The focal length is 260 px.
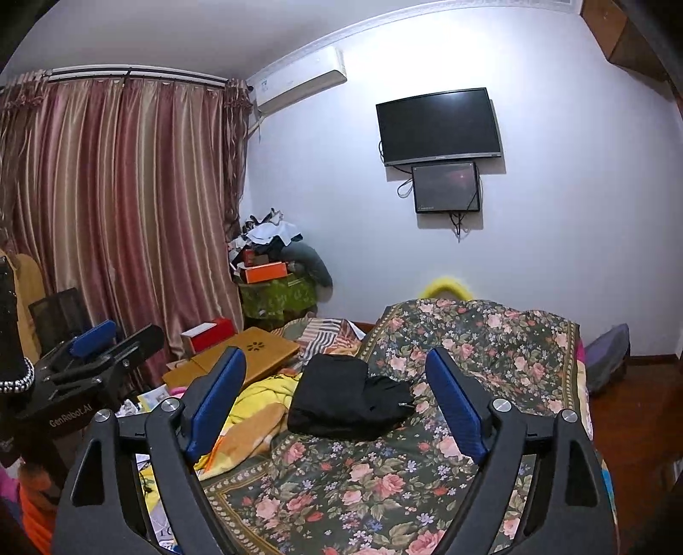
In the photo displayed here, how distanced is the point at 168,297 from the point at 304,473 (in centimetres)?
161.6

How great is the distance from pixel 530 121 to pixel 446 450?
1.64 m

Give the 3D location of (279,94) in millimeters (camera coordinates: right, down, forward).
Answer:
(-429, -1499, 1689)

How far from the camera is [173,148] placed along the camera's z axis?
5.009 ft

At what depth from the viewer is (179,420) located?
7.6 centimetres

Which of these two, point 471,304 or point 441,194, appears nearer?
point 471,304

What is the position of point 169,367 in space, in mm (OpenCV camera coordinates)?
(-886, 460, 1174)

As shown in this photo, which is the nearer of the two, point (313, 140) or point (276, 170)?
point (313, 140)

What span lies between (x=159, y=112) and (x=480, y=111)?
2.21 meters

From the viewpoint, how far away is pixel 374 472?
0.38 meters

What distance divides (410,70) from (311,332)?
174.2cm

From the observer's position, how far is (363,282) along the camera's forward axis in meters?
1.89

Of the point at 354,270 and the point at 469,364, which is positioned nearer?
the point at 469,364

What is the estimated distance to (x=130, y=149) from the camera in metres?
1.25

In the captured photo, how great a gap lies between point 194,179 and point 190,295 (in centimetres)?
88.1

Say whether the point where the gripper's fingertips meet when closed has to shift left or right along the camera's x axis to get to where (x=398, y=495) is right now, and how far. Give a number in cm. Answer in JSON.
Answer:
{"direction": "right", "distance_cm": 10.3}

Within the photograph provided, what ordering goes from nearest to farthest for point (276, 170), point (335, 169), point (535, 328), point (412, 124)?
point (535, 328)
point (412, 124)
point (335, 169)
point (276, 170)

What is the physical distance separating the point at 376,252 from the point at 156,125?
1.93 metres

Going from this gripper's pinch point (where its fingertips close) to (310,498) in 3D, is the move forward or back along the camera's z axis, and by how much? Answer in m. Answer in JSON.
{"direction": "forward", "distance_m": 0.220}

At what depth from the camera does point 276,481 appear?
1.365 feet

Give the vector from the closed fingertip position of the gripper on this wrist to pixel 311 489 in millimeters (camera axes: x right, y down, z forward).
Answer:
(-42, 356, 257)

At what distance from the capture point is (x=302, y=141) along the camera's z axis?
184.7 cm

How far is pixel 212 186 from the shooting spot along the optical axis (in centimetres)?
184.7

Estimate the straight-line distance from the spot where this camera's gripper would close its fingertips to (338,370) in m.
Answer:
0.60

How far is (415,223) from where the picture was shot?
1569 mm

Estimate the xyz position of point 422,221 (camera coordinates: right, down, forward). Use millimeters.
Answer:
(553, -378, 1538)

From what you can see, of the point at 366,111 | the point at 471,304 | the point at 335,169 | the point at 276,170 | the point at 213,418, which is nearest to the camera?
the point at 213,418
